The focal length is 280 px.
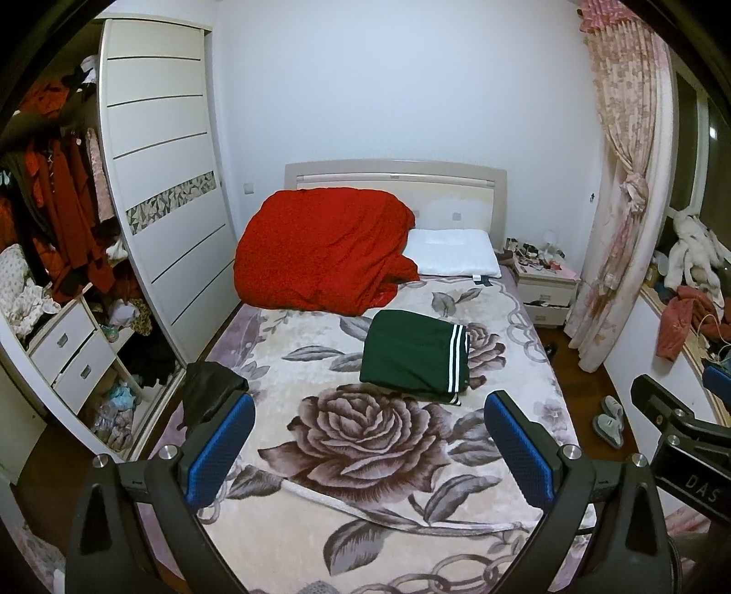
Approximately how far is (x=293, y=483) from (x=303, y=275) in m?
0.823

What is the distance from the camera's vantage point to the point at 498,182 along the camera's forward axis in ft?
4.586

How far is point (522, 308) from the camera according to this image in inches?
45.50

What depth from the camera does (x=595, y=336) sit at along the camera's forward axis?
4.158 ft

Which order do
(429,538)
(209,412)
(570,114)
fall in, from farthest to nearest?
(570,114)
(209,412)
(429,538)

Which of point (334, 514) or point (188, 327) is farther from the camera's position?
point (188, 327)

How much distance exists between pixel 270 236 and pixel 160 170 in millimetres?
756

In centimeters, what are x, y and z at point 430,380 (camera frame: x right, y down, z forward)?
(17.7, 20.4, 77.2)

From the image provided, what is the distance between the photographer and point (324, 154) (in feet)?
4.815

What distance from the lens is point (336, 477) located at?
1.958 ft

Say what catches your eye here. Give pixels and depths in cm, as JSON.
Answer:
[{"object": "red quilt", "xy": [319, 247], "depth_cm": 119.0}, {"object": "open wardrobe", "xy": [150, 183], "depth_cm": 99.5}, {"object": "small black garment", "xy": [207, 389], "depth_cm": 74.7}, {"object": "bed", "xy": [468, 442], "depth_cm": 65.8}, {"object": "nightstand", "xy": [543, 286], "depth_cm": 143.7}, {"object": "white pillow", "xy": [452, 258], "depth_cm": 139.1}]

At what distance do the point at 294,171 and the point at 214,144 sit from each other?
60.9cm

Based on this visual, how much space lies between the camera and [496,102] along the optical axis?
3.803 ft

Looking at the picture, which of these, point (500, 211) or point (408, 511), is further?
point (500, 211)

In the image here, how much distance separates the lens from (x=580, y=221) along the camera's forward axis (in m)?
1.446

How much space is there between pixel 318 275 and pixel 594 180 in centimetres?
186.0

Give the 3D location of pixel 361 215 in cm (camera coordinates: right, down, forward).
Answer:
(-3.5, -44.7, 129.6)

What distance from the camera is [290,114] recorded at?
4.353 ft
